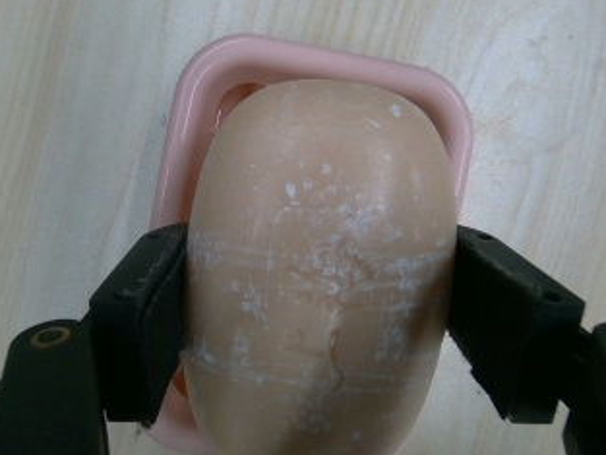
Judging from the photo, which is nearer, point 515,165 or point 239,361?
point 239,361

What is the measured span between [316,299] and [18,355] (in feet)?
0.154

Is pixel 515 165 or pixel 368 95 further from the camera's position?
pixel 515 165

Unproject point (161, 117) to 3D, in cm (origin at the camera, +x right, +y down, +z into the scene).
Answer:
(-5.0, -3.9, 14.4)

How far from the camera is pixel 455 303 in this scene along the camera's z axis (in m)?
0.091

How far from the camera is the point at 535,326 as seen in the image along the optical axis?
0.069 metres

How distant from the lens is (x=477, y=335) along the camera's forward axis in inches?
3.27

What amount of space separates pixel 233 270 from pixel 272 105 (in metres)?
0.032

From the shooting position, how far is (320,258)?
0.074 m

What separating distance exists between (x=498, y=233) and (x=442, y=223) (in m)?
0.085

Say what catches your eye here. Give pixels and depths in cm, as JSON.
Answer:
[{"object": "dish", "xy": [200, 86], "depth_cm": 12.0}, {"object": "soap", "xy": [322, 275], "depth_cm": 7.4}]

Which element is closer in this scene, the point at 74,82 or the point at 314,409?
the point at 314,409

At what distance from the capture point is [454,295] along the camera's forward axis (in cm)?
9.1

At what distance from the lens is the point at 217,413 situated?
3.17 inches

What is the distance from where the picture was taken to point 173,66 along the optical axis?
14.3 cm

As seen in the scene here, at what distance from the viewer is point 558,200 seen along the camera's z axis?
156 mm

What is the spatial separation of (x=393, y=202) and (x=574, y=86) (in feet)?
0.393

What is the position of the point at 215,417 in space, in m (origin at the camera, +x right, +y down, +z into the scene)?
(-0.017, 0.037, 0.081)
